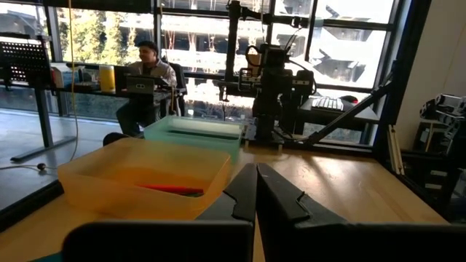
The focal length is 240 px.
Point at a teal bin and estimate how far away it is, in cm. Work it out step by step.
Position in the image: (161, 130)
Edge pixels: (147, 126), (240, 144)
Size in the image = √((240 - 147)² + (144 - 126)²) = 95 px
Actual size ≈ 26.2 cm
Distance = focal length · actual size / size in the image = 240 · 26.2 / 95 = 66.2 cm
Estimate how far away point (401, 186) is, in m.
0.57
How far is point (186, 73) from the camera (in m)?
3.26
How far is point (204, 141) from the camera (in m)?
0.62
